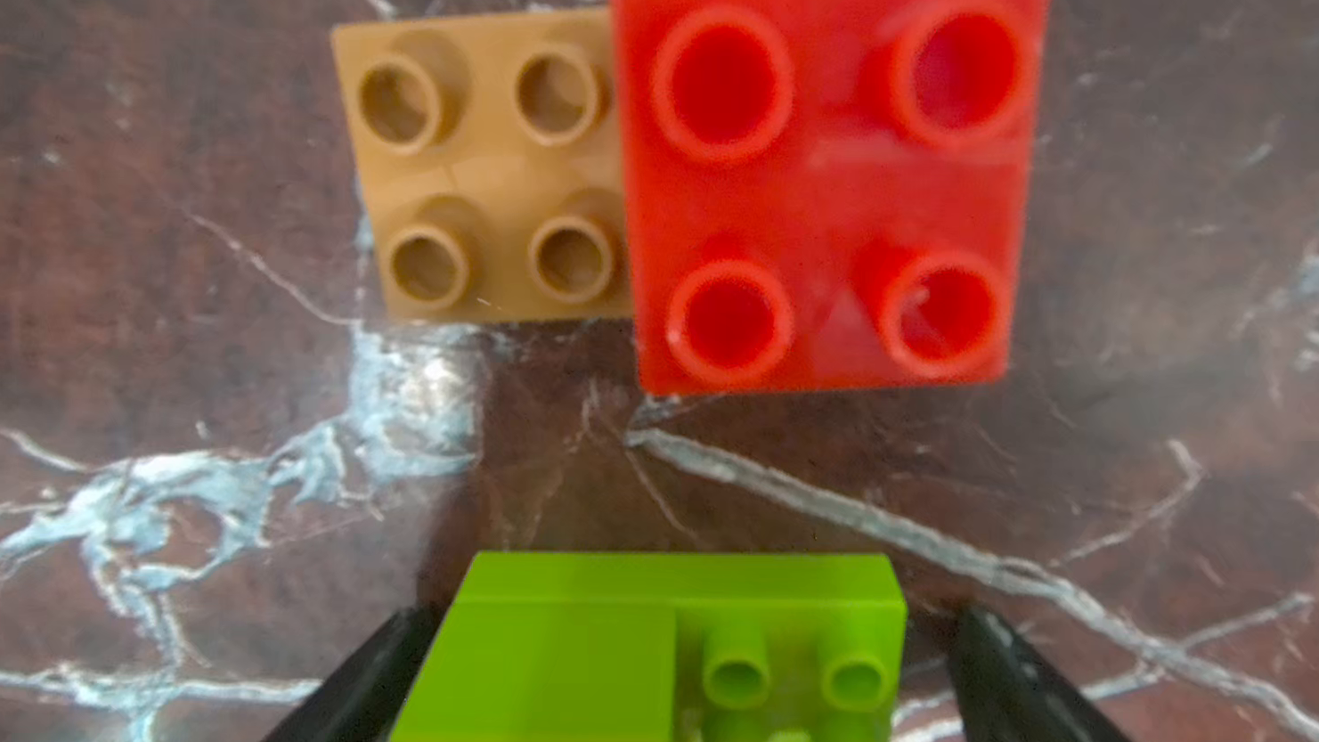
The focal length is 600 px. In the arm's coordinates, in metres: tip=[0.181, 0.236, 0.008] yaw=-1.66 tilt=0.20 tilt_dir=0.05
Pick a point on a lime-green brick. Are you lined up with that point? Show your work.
Lime-green brick: pixel (569, 661)
Where the gripper would land: (692, 638)
Offset right in the picture ≈ -0.015 m
Offset up in the picture ≈ 0.012 m (measured parallel to the ground, though from here the point appears below the landing spot)
Picture right, in the arm's axes = (cos(yaw), sin(yaw)) = (cos(-1.66), sin(-1.66)) = (-0.089, -0.996)
Picture up, in the arm's axes = (-sin(yaw), cos(yaw)) = (0.996, -0.089)
Move = offset right × picture right + offset up × picture up = -0.015 × (-0.089, -0.996) + 0.012 × (0.996, -0.089) = (0.013, 0.014) m
Target = tip + move = (0.181, 0.236) + (0.013, 0.014) = (0.194, 0.250) m
Length of the move = √(0.013² + 0.014²) = 0.019 m
Lined up (within 0.02 m)? 0.019 < 0.02, so yes
